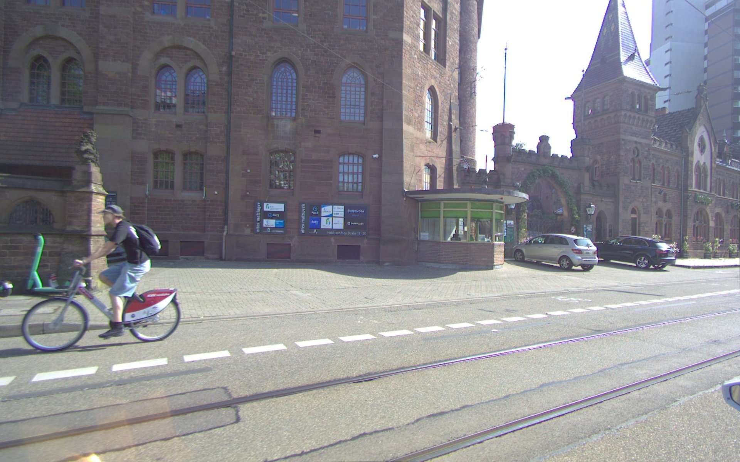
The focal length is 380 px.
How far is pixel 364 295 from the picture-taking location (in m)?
9.43

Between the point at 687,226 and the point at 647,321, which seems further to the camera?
the point at 687,226

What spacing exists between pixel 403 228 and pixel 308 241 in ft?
13.6

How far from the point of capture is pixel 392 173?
16.4 m

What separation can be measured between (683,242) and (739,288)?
2100 cm

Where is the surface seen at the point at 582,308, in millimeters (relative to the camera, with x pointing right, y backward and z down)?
(4567, -8262, 1567)

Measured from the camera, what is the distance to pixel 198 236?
631 inches

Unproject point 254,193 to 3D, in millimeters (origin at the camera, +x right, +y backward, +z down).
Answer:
(-5051, -16157, -1656)

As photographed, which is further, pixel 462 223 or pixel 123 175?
pixel 462 223

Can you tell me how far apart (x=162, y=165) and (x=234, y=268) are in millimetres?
6848

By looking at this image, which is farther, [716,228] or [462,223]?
[716,228]

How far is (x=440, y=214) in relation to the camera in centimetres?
1632

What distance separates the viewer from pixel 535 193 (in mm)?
69938

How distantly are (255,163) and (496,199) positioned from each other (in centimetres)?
1057

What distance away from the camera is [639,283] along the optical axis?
44.6ft

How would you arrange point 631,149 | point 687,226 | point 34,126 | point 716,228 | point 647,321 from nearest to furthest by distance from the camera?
point 647,321
point 34,126
point 631,149
point 687,226
point 716,228

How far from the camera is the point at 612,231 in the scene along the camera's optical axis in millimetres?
26015

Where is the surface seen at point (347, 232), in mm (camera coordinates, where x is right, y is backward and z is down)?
(-1106, -16540, -55)

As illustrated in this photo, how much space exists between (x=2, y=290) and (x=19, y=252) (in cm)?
90

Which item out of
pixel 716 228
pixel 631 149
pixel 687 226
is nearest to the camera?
pixel 631 149

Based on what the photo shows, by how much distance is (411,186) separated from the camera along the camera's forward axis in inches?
674

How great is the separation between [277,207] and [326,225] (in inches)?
87.1

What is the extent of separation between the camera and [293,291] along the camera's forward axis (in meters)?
9.64
